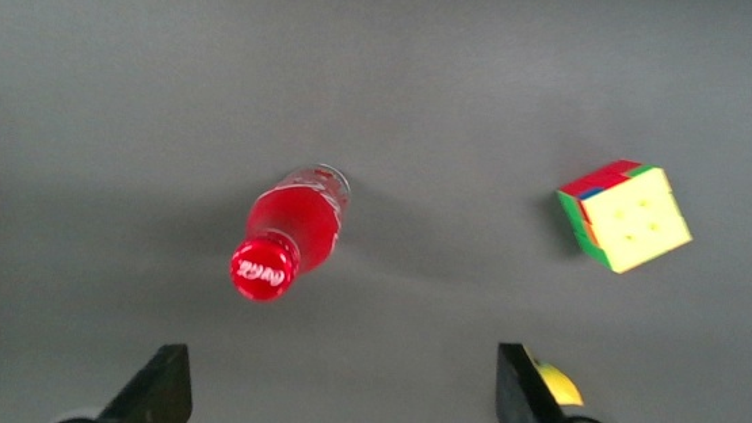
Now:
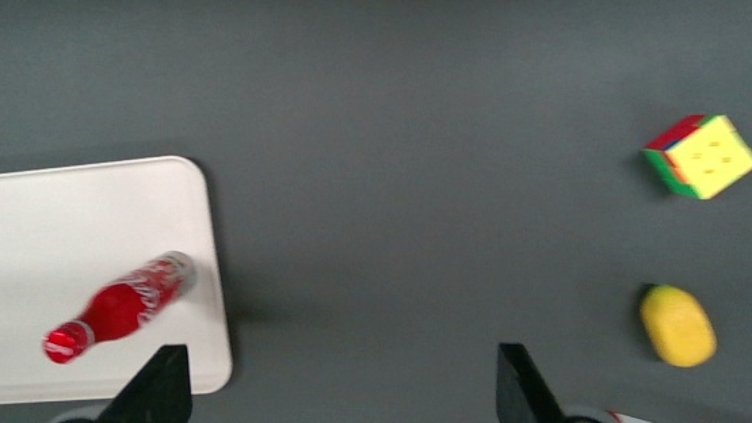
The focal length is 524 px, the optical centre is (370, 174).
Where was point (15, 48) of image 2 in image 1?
out of view
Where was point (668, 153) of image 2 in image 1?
[585, 204]
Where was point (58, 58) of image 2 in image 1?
out of view
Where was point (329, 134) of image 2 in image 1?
[156, 90]
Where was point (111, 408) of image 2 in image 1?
on the gripper
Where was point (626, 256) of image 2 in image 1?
[509, 321]
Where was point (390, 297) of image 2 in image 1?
[202, 318]
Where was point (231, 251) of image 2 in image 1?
out of view
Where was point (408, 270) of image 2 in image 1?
[231, 288]
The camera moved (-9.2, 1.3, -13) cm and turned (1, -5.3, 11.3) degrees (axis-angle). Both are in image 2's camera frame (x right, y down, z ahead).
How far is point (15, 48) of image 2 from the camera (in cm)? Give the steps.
Same point in image 1: out of view, so can't triangulate
Depth by eye ≈ 54.5 cm
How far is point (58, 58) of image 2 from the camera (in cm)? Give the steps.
Same point in image 1: out of view, so can't triangulate
Depth by eye ≈ 54.4 cm
